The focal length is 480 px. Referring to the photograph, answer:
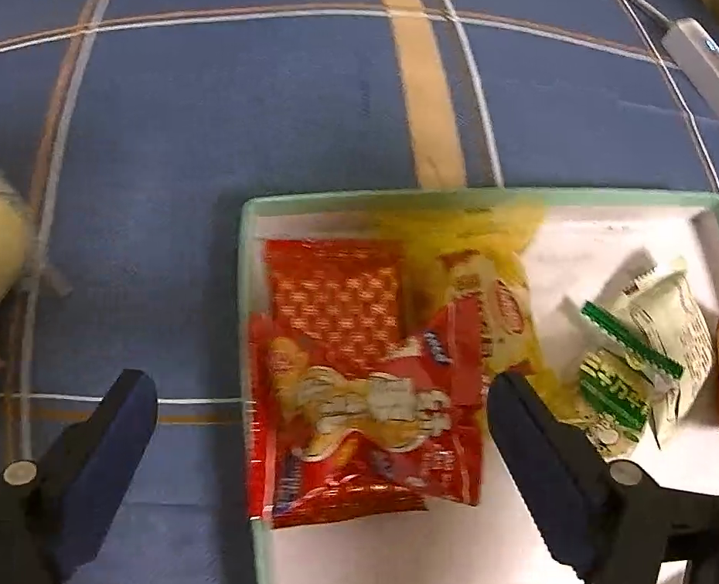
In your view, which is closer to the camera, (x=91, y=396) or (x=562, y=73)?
(x=91, y=396)

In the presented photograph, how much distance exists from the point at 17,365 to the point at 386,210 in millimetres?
184

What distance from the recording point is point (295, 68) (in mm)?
244

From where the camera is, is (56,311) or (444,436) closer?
(444,436)

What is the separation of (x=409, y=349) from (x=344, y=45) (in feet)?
0.640

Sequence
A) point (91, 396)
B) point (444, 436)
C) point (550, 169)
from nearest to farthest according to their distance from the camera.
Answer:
point (444, 436) → point (91, 396) → point (550, 169)

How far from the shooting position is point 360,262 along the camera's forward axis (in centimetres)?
20.6

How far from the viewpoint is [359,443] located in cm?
14.8

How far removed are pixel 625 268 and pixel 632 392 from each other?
79mm

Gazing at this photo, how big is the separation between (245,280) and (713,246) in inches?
11.29

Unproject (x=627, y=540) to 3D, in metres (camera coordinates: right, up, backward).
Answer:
(0.042, -0.039, -0.057)

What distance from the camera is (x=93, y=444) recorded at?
0.245 feet

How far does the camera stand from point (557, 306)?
223 millimetres

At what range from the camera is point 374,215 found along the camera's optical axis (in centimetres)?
20.2

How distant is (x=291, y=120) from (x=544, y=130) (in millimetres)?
149

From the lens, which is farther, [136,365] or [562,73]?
[562,73]

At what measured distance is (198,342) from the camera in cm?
19.4

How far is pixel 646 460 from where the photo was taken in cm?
20.5

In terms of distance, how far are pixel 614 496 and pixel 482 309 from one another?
10.0cm

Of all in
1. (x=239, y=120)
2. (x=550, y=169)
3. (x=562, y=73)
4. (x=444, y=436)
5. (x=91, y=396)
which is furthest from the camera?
(x=562, y=73)

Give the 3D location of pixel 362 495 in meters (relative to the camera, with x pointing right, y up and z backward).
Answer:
(0.002, -0.078, -0.170)

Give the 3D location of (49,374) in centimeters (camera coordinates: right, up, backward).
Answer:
(-13.7, -4.0, -17.8)

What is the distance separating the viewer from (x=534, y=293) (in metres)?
0.222
